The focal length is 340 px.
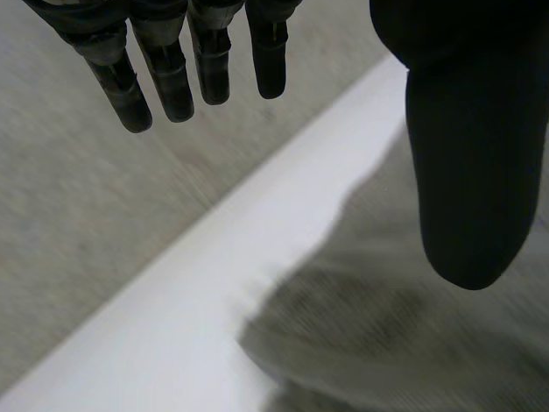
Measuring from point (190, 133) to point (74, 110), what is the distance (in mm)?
188

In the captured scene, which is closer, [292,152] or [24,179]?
[24,179]

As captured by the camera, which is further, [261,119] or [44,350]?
[261,119]

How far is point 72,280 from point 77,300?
3.6cm

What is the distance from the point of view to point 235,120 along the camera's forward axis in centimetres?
67.6

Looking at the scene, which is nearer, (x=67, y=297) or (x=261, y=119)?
(x=67, y=297)

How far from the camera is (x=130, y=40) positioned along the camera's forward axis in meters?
0.58

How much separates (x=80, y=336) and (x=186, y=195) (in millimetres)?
287

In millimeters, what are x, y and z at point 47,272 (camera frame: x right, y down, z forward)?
(-367, 107, 554)

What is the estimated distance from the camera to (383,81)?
0.71 metres

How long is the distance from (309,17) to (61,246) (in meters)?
0.65

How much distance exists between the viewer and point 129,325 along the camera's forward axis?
0.45 metres

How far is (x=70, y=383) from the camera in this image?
41.3 cm

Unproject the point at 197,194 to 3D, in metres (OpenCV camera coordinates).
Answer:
(-0.145, -0.022, 0.652)

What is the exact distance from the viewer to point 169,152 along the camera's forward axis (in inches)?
24.65

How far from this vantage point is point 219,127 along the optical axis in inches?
26.10

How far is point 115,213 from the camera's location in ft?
1.94

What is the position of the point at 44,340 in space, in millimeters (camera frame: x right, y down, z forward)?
(-376, 220, 558)

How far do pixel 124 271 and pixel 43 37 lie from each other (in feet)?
1.29

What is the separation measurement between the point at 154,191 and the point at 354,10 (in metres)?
0.60

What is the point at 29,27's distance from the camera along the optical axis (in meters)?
0.53
